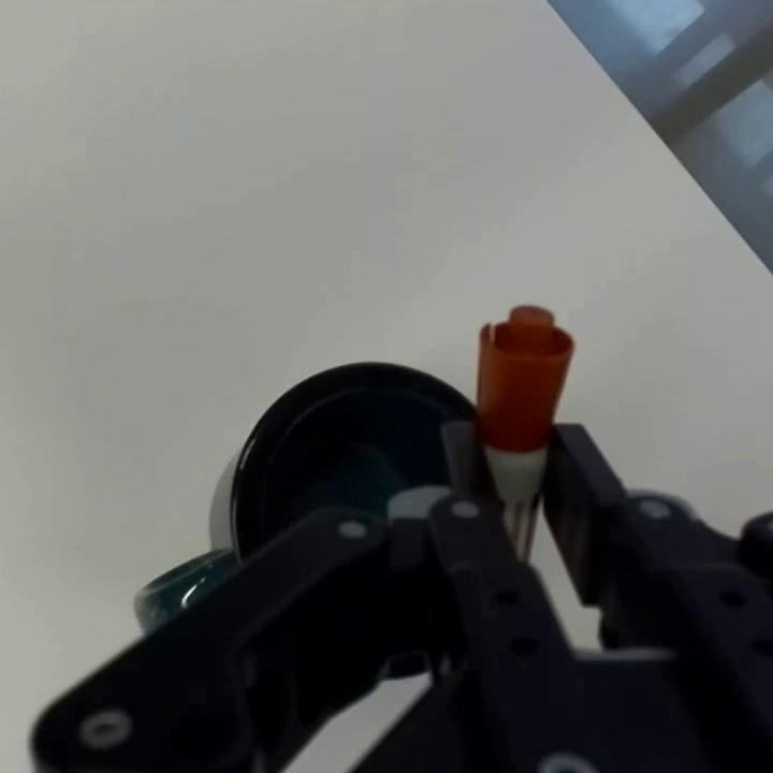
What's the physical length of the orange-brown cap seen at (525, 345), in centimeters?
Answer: 3.0
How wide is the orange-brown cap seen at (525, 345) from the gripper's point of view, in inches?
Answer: 0.7
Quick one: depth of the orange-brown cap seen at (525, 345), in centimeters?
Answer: 15.9
